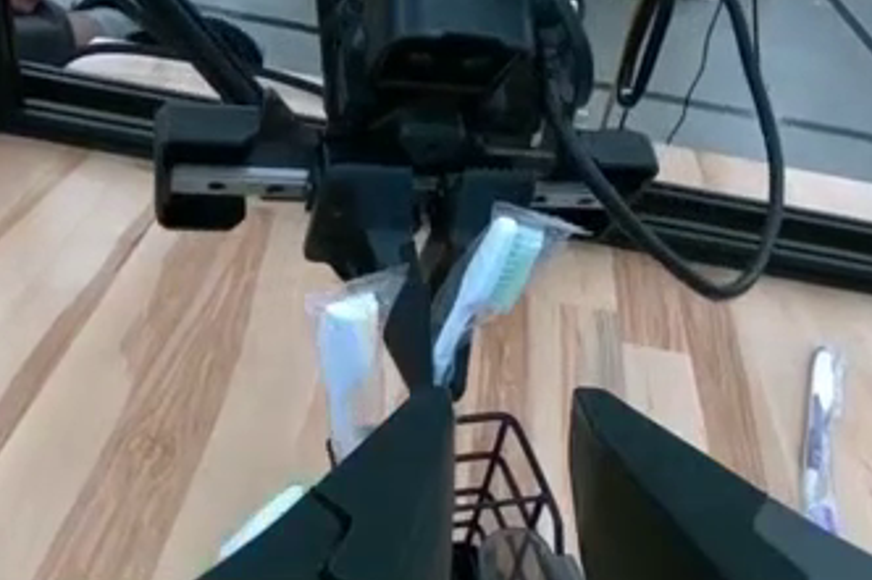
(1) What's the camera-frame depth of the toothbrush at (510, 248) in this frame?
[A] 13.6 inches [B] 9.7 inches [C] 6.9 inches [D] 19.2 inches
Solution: [B] 9.7 inches
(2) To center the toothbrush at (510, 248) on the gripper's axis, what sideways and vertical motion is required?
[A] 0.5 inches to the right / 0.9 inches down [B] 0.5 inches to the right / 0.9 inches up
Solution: [A] 0.5 inches to the right / 0.9 inches down
